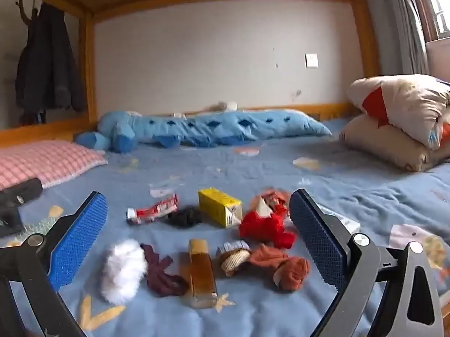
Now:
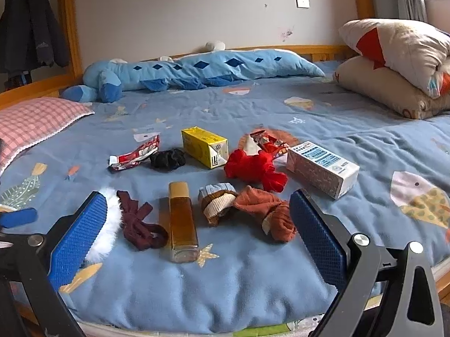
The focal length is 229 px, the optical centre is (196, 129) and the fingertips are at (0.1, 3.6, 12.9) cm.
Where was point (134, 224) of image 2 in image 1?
[158, 274]
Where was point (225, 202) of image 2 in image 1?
[241, 257]
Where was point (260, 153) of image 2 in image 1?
[272, 216]
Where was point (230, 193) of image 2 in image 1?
[246, 250]
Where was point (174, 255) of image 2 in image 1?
[194, 301]
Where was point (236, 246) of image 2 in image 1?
[250, 295]
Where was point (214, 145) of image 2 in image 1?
[230, 207]
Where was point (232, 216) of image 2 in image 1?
[246, 270]
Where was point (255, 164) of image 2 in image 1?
[267, 225]
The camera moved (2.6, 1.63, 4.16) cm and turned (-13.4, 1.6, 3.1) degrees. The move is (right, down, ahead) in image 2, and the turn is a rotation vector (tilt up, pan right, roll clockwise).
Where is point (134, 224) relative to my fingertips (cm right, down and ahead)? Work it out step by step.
In image 1: (158, 274)
Lens distortion: noticeable, but triangulation still works here
With the camera's turn undone = (158, 274) rotated by (13.4, -1.6, -3.1) degrees = (162, 210)
Disparity in x = 162 - 134 = 28 px
Pixels from centre = 162 - 196 = -34 px
Depth = (focal length × move right - pixels from centre × move ahead) / disparity = (229 × 2.6 - (-34) × 4.16) / 28 = (595.4 - (-141.44)) / 28 = 736.84 / 28 = 26.3 cm
Right of the camera ≈ -7.8 cm
Down from the camera ≈ 12.0 cm
From the fingertips = (right, down, depth) - fingertips = (-7.8, 12.0, 26.3) - (0.1, 3.6, 12.9) = (-7.9, 8.4, 13.4) cm
Between the fingers? no
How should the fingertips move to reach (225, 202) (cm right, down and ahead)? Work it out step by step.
In image 1: (241, 257)
Lens distortion: too large to triangulate
Depth ≈ 26.2 cm
Right of the camera ≈ 3.5 cm
Down from the camera ≈ 8.7 cm
From the fingertips = (right, down, depth) - fingertips = (3.5, 8.7, 26.2) - (0.1, 3.6, 12.9) = (3.4, 5.1, 13.3) cm
Between the fingers? no
